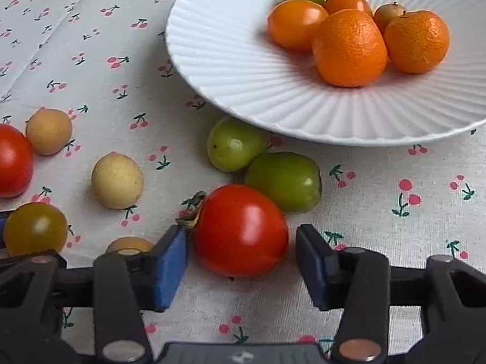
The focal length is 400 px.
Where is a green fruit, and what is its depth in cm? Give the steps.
Pixel: (287, 178)
Endpoints: (258, 157), (319, 201)
Size in the image = √((319 - 258)² + (201 - 157)²) = 75 px
True size ≈ 3.2 cm
Distance from the camera = focal length · true size / size in the image = 400 · 3.2 / 75 = 17.1 cm
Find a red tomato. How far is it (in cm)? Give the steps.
Pixel: (239, 236)
Endpoints: (198, 217), (286, 249)
Size in the image = √((286 - 198)² + (249 - 217)²) = 94 px
True size ≈ 3.3 cm
Distance from the camera = focal length · true size / size in the image = 400 · 3.3 / 94 = 14.0 cm
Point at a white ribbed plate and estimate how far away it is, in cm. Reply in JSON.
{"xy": [222, 49], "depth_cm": 21.7}
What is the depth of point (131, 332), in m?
0.062
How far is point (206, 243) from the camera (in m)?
0.135
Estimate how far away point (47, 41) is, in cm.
29.5
